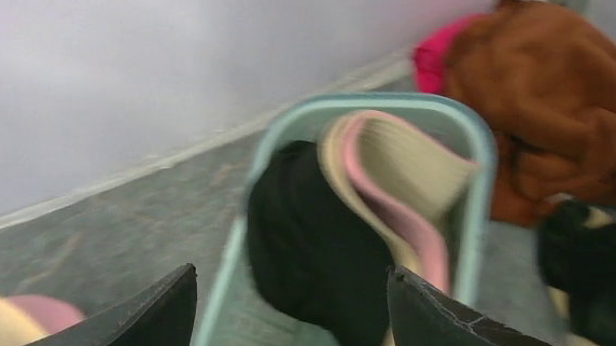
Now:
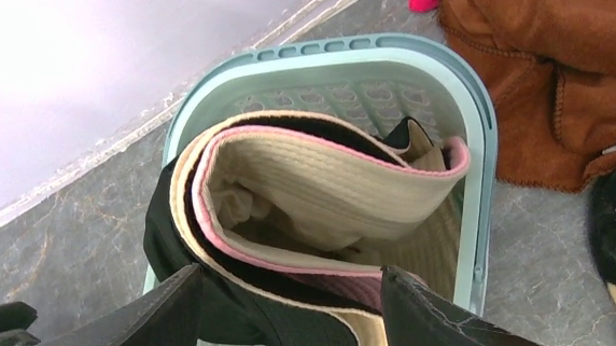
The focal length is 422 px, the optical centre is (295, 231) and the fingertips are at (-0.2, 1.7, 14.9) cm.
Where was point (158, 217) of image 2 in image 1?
[271, 185]
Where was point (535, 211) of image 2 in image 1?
[501, 239]
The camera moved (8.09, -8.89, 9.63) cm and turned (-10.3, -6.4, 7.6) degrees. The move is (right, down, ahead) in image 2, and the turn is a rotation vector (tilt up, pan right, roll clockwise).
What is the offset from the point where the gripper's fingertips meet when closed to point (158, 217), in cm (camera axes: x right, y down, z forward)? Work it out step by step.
Same point in image 1: (271, 185)
Lens distortion: small
Corrected for the turn = (271, 185) rotated by (10.3, 6.4, -7.6) degrees = (307, 107)
Shift in x = 307 - 158 = 149 px
Pixels from centre = 307 - 295 = 12 px
Depth = (focal length * move right - pixels from centre * move ahead) / shift = (422 * 8.09 - 12 * 9.63) / 149 = (3413.98 - 115.56) / 149 = 3298.42 / 149 = 22.1 cm
Right of the camera = (x - centre x) * depth / focal length = (158 - 295) * 22.1 / 422 = -7.2 cm
Down from the camera = (y - centre y) * depth / focal length = (217 - 231) * 22.1 / 422 = -0.7 cm
Offset = (right, down, depth) - fingertips = (-7.2, -0.7, 22.1) - (-0.2, 1.7, 14.9) = (-7.0, -2.4, 7.2) cm
Between the fingers? no
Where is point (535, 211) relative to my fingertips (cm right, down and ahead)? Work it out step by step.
Same point in image 1: (501, 239)
Lens distortion: small
Corrected for the turn = (501, 239) rotated by (10.3, 6.4, -7.6) degrees = (562, 127)
Shift in y = 127 - 211 = -84 px
Pixels from centre = 127 - 231 = -104 px
Depth = (focal length * move down - pixels from centre * move ahead) / shift = (422 * (-8.89) - (-104) * 9.63) / (-84) = (-3751.58 - (-1001.52)) / (-84) = -2750.06 / (-84) = 32.7 cm
Right of the camera: about 18.8 cm
Down from the camera: about -1.6 cm
Offset = (right, down, depth) - fingertips = (18.8, -1.6, 32.7) - (-0.2, 1.7, 14.9) = (19.0, -3.3, 17.8) cm
Between the fingers? no
